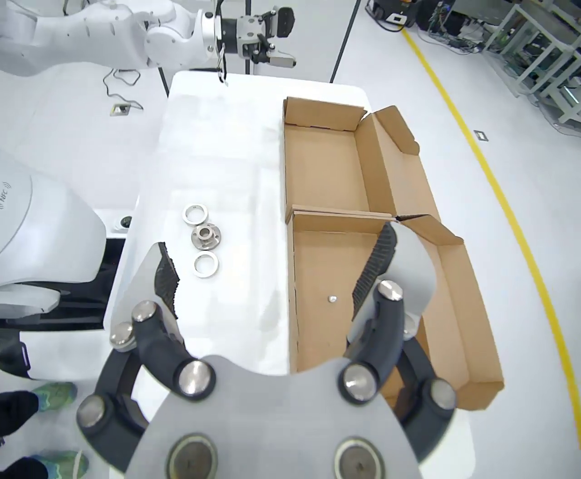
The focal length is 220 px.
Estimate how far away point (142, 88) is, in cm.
161.6
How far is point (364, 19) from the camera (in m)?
2.634
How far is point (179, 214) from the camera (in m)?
0.442
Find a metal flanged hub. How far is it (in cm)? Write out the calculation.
Position in the image: (206, 236)
Endpoints: (191, 237), (220, 236)
Span in the image = √((220 − 191)² + (237 − 236)²) = 29 px
Real span ≈ 5.4 cm
Depth = focal length × real span ÷ span in the image = 220 × 5.4 ÷ 29 = 41.0 cm
